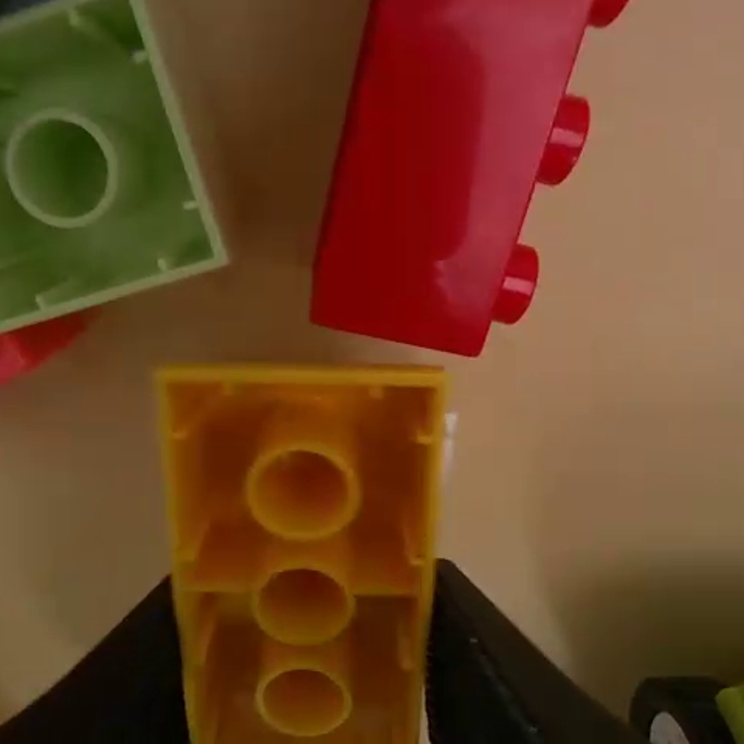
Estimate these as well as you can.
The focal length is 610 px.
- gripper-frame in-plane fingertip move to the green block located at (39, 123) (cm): 3 left and 7 up
